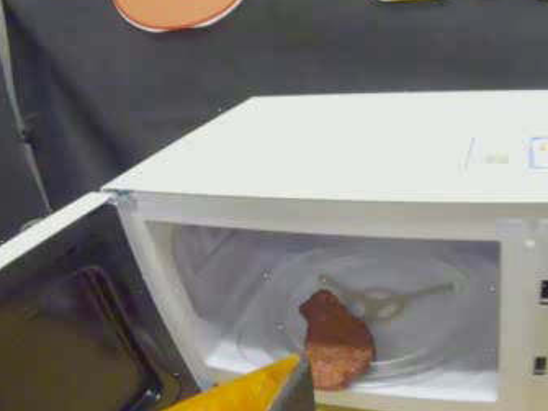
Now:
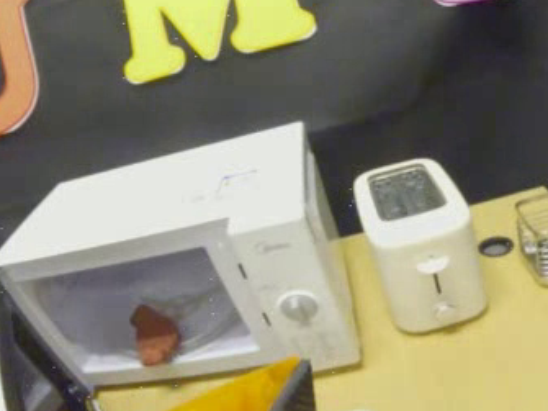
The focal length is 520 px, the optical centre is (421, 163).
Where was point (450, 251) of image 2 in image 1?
out of view
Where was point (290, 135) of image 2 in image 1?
out of view
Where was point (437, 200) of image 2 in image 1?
out of view
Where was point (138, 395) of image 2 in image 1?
out of view
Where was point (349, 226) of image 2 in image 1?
out of view
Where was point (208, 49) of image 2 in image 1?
out of view
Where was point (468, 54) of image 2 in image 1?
out of view
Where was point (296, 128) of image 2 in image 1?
out of view
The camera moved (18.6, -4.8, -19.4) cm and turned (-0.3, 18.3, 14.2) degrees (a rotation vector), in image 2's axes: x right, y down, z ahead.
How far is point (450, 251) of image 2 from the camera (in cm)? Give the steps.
In image 1: out of view, so can't triangulate
Depth by eye: about 58.3 cm
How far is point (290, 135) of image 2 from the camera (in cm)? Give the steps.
In image 1: out of view, so can't triangulate
Depth by eye: about 73.0 cm
